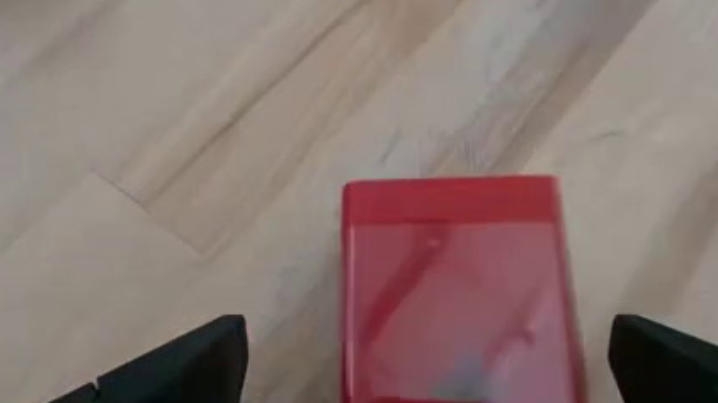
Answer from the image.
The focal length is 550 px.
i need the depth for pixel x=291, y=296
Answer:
As far as I can tell, pixel x=291, y=296 is 13.2 cm from the camera.
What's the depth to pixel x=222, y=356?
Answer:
Relative to the camera, pixel x=222, y=356 sits at a depth of 9.2 cm.
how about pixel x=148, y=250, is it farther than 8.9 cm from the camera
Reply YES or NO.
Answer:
YES
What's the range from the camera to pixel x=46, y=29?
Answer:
The range from the camera to pixel x=46, y=29 is 18.0 cm.
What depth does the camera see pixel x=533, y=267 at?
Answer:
The camera is separated from pixel x=533, y=267 by 10.2 cm.
